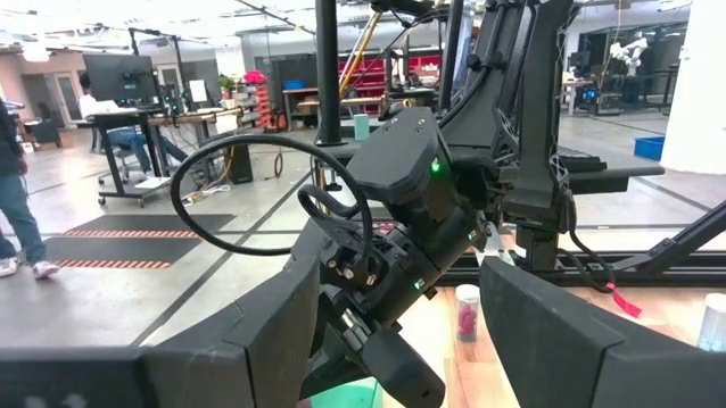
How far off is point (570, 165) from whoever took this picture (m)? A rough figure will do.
0.8

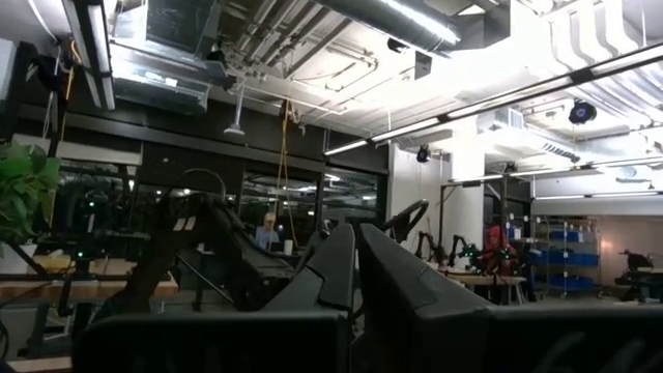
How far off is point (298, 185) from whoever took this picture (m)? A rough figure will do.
5.1

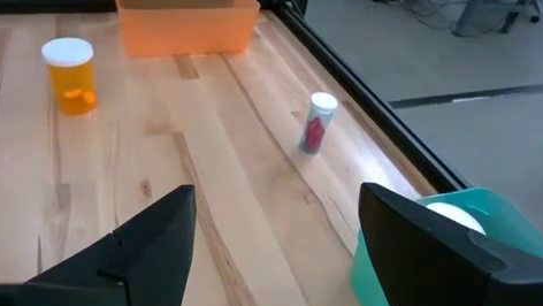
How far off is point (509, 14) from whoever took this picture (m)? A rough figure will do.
3.1

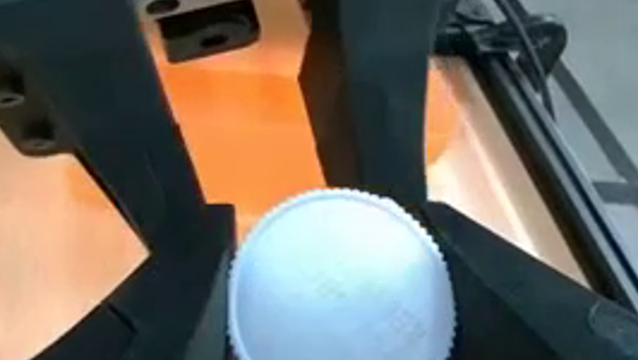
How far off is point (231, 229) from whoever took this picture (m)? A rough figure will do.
0.1

